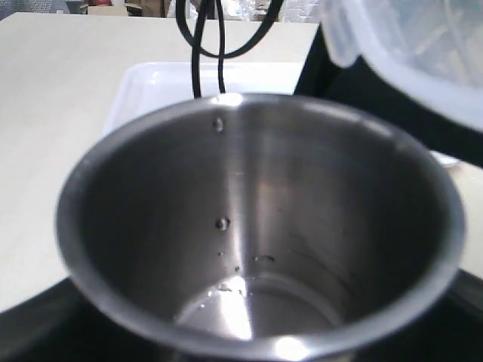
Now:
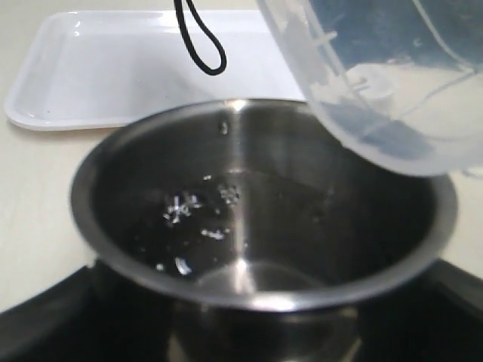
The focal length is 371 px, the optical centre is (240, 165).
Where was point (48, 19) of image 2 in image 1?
[131, 69]
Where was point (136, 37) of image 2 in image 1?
[206, 86]
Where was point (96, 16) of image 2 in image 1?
[171, 67]
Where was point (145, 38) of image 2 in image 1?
[213, 87]
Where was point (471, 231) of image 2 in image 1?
out of view
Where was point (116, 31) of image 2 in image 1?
[188, 80]
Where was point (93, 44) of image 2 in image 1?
[168, 92]
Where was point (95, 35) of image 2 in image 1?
[169, 83]
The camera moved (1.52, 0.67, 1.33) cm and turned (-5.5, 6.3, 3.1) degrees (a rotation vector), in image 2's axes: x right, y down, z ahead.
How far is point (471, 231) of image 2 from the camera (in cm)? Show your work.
Match in image 1: out of view, so can't triangulate
Estimated depth ≈ 19.5 cm
